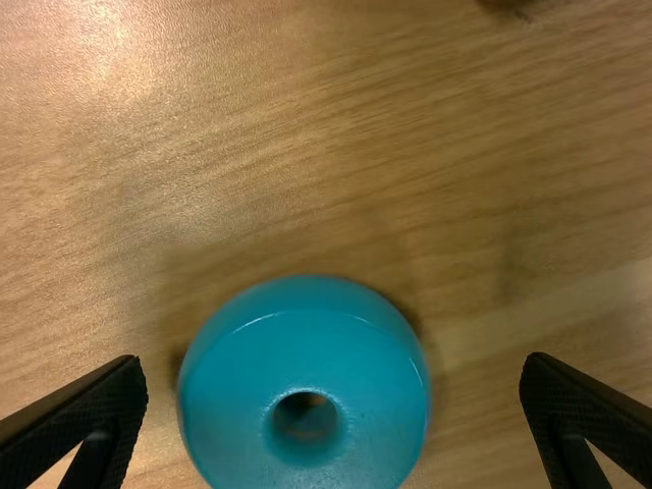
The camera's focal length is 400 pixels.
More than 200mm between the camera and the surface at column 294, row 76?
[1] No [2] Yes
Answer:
1
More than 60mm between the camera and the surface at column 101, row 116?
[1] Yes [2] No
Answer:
1
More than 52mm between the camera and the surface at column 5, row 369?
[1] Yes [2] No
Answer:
1
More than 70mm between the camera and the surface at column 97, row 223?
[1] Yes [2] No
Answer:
1
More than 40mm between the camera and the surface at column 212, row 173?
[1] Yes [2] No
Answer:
1
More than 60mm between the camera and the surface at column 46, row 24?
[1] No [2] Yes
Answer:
2
